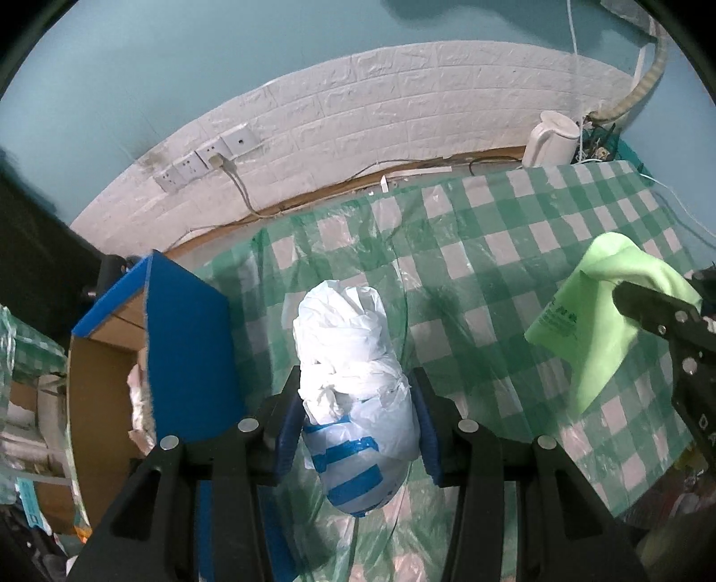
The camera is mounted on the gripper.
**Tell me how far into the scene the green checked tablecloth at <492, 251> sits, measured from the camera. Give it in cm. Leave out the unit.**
24.6

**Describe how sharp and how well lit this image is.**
Fairly clear, with dark corners

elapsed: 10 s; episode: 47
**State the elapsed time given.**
10 s

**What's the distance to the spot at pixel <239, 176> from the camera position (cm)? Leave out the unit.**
67.1

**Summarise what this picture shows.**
Black robot grippers work over a table with a checked cover, one pair of jaws around a white and blue plastic bag and another holding a light green cloth, with an open box to the left.

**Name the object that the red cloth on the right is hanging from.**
The cloth is light green, not red; it hangs from a black gripper.

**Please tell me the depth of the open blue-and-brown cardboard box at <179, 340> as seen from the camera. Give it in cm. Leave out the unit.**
17.9

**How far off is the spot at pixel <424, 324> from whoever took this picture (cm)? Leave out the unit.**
23.5

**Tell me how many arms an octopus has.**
An octopus has eight arms.

